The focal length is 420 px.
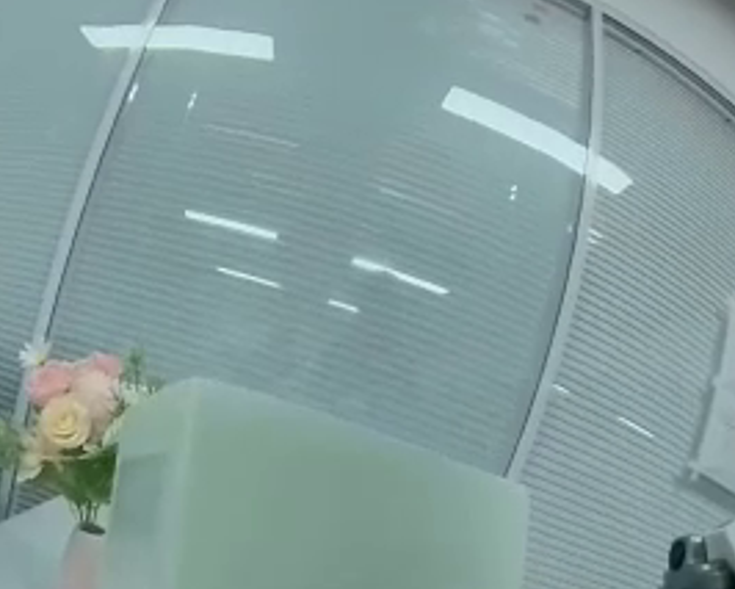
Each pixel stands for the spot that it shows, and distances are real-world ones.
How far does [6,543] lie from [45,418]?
1.258 ft

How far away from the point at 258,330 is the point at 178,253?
259 mm

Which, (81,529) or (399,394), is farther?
(399,394)

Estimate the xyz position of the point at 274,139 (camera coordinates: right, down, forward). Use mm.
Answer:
(-199, -374, 1034)

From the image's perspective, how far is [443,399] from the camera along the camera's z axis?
38.30 inches

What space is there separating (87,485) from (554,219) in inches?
45.76

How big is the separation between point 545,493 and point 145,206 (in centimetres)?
117.6

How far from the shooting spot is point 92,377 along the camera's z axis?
0.973 feet

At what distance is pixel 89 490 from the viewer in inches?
11.37

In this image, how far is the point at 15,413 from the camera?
0.738 metres

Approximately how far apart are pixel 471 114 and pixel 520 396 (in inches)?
27.33

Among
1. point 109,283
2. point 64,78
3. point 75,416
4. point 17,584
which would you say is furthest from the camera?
point 64,78

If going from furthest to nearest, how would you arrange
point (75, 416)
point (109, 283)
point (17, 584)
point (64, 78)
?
point (64, 78) → point (109, 283) → point (17, 584) → point (75, 416)

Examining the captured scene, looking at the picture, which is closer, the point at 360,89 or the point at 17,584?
the point at 17,584

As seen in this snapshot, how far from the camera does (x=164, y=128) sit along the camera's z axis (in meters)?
0.992

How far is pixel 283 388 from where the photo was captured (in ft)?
2.953

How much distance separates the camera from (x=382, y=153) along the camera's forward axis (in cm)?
107.9

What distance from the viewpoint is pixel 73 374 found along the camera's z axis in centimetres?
29.0

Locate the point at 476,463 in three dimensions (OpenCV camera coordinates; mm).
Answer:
(269, 367, 960)

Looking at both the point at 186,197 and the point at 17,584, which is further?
the point at 186,197

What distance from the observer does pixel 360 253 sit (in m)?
1.008

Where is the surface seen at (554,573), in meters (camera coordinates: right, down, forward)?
(0.532, 0.649, 0.955)

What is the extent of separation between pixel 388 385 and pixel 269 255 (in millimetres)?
389
